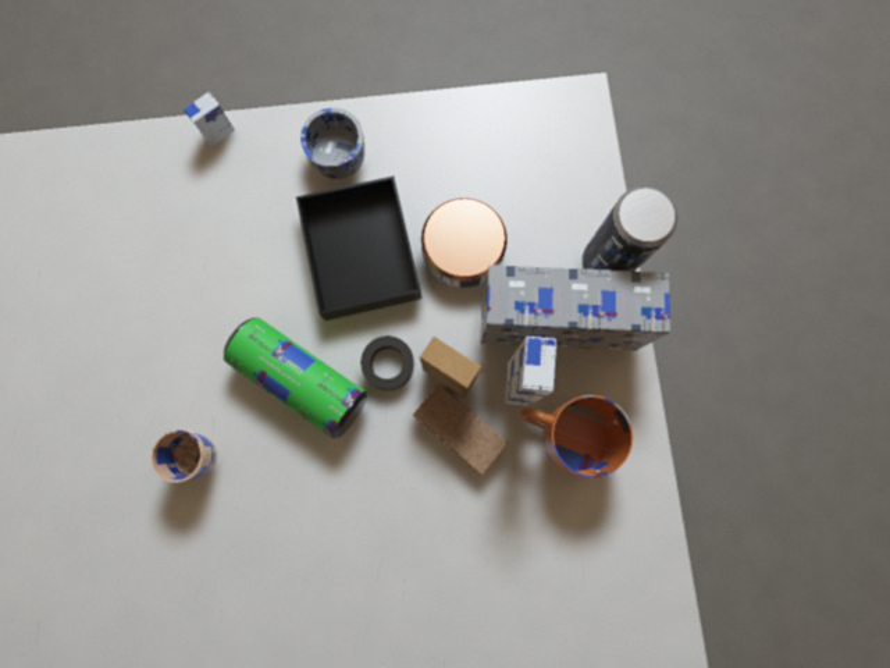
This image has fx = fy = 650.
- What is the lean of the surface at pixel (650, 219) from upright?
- 90 deg
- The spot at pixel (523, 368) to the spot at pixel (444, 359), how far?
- 3 inches
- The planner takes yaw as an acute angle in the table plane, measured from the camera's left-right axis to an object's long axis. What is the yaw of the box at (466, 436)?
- 41 deg
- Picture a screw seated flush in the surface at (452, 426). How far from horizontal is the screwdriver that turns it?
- 90 deg
